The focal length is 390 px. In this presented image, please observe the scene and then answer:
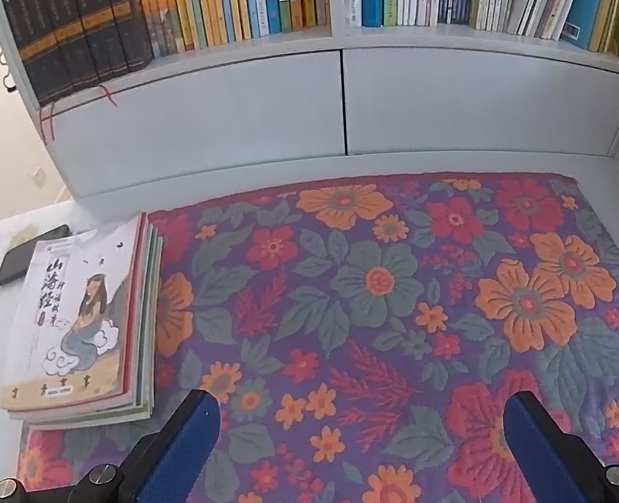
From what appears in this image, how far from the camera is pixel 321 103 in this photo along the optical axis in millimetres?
515

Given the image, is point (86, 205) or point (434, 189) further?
point (86, 205)

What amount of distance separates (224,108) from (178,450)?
50.6cm

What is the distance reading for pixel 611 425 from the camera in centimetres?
25.1

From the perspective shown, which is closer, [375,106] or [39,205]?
[375,106]

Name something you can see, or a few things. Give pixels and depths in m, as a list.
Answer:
- filled white bookshelf (343, 75): 0.486 m
- floral cloth (380, 309): 0.374 m

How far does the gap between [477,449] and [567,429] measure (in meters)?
0.091

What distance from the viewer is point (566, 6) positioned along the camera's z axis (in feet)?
1.298

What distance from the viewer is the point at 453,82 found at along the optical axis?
0.481m

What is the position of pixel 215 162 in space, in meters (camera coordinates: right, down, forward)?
(-0.149, -0.139, 0.585)

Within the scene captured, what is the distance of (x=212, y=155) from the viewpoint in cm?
57.3

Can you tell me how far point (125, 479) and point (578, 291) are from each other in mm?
444

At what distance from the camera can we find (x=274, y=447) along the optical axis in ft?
0.974

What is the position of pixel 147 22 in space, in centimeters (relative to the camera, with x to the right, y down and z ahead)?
(-24.0, -32.9, 45.0)

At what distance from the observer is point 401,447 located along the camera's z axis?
28.2 centimetres

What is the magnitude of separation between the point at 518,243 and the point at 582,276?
0.089m

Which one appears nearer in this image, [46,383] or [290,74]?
[46,383]

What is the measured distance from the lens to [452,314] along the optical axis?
1.180 ft
